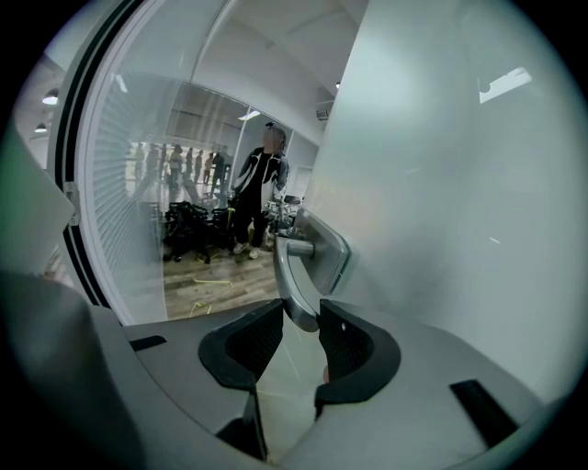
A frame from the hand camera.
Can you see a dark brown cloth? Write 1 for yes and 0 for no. 0
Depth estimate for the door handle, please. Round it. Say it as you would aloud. eleven centimetres
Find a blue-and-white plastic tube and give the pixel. blue-and-white plastic tube not found
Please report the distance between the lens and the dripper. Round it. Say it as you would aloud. not in the image
